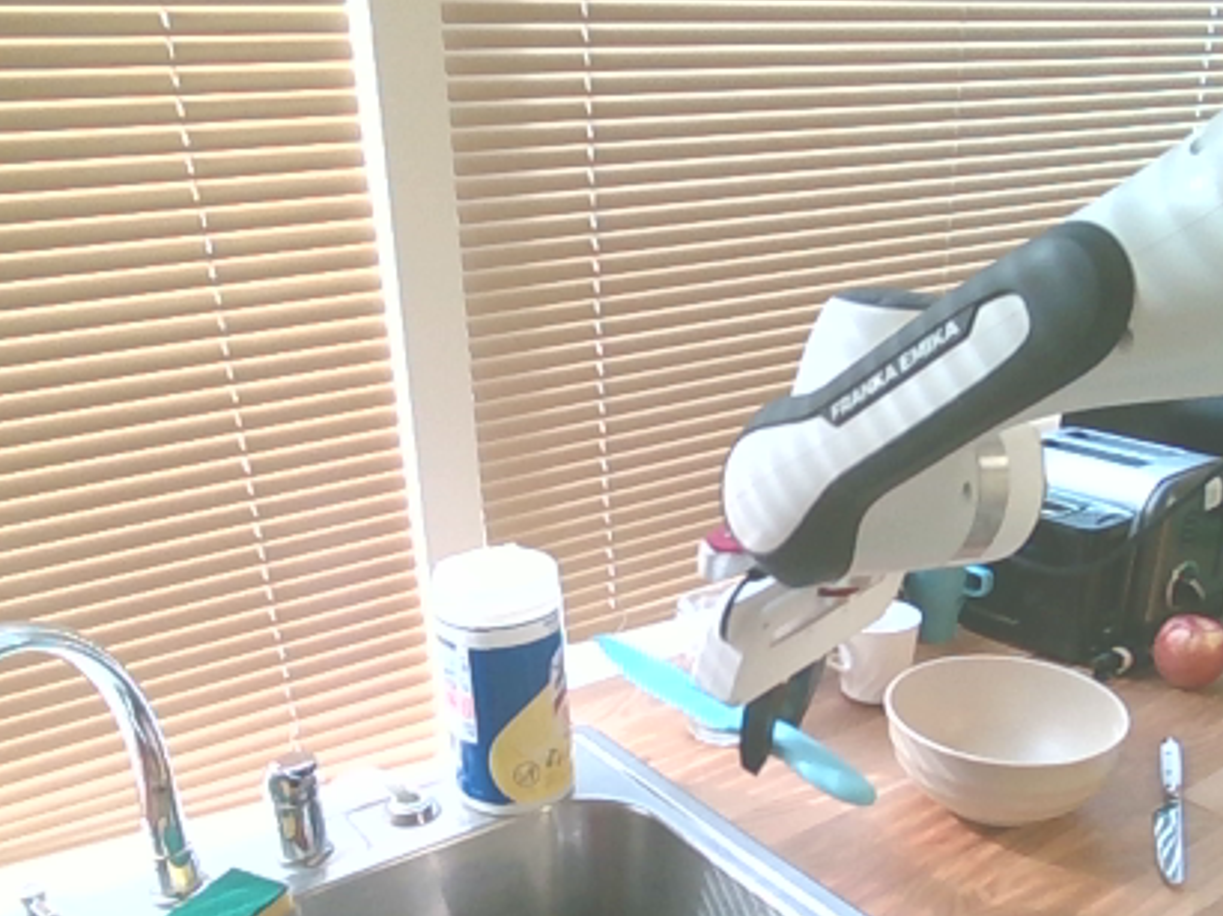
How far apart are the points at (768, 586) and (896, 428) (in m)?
0.220
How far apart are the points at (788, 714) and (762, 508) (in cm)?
29.1
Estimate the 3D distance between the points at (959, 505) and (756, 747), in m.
0.292
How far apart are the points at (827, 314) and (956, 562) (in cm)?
16.5
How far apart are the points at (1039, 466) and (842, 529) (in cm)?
13.2
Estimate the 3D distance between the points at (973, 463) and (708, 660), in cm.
21.0
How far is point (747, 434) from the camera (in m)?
0.624
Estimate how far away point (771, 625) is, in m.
0.742
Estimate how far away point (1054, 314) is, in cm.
46.3
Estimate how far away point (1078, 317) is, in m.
0.457
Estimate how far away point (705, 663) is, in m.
0.754
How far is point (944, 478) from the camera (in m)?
0.611
